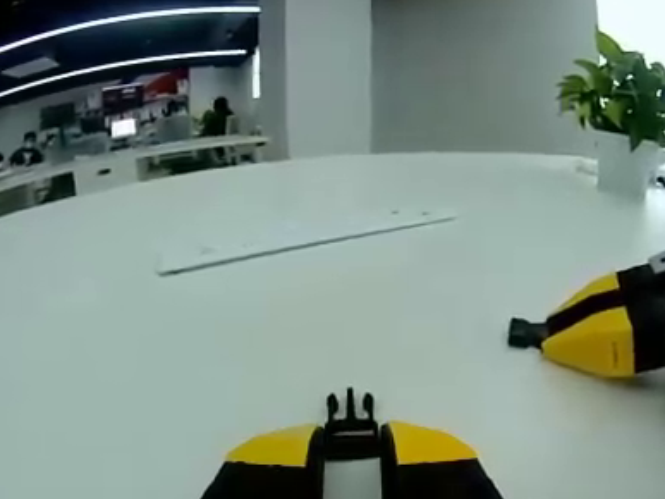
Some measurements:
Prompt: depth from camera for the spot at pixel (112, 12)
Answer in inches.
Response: Its depth is about 127.4 in.

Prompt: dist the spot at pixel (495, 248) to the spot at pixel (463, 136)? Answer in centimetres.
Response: The distance is about 281.2 cm.

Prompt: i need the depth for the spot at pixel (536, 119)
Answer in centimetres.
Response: That's 213.5 cm.

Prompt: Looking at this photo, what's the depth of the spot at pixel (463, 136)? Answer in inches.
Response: Roughly 109.6 in.

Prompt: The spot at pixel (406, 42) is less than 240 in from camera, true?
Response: yep

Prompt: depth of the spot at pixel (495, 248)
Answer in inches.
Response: Somewhere near 11.9 in.

